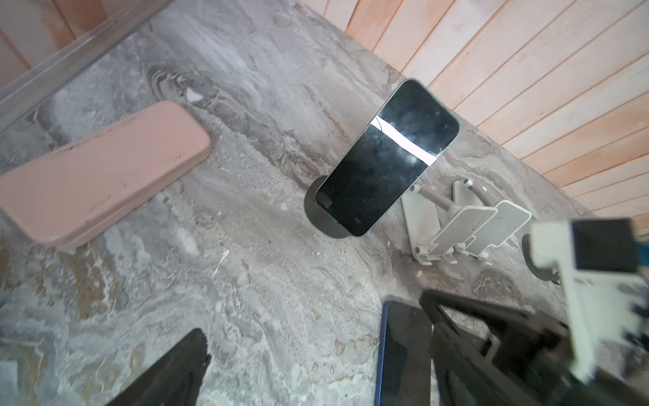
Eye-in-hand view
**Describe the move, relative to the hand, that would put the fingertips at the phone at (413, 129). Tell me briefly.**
Should be 9.6 centimetres right, 5.4 centimetres up and 16.9 centimetres forward.

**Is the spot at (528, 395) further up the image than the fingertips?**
No.

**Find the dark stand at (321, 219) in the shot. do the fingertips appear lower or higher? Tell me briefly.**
In the shot, the fingertips appear lower than the dark stand at (321, 219).

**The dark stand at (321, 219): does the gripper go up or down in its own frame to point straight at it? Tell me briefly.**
The gripper should go down.

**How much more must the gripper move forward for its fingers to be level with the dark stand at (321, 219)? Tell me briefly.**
Roughly 20.5 centimetres.

